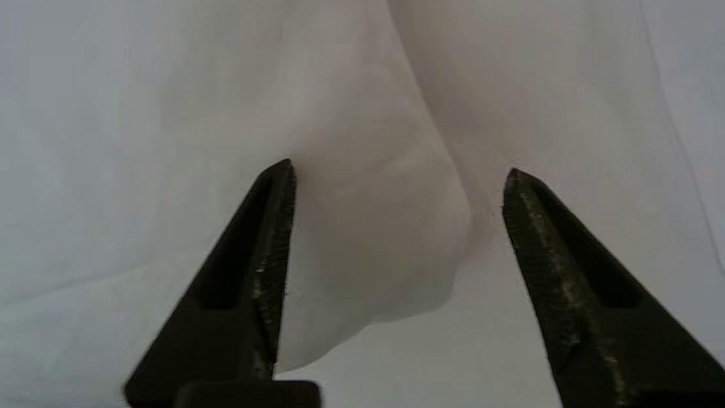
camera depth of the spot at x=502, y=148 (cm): 19.1
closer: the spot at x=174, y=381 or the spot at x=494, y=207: spot at x=174, y=381
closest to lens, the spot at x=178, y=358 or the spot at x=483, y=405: spot at x=178, y=358
